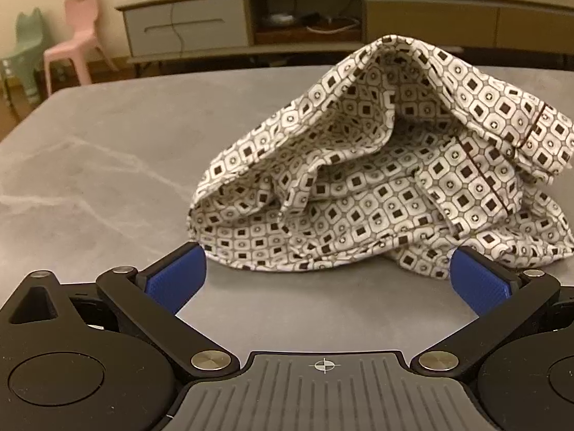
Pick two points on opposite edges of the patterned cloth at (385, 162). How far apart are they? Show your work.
Actual size ~ 14.6 cm
Endpoints: (382, 253), (391, 35)
Size in pixels = sqrt((391 - 382)**2 + (253 - 35)**2) = 218 px
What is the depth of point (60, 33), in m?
1.896
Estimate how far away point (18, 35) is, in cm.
181.2
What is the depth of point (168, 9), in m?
1.532
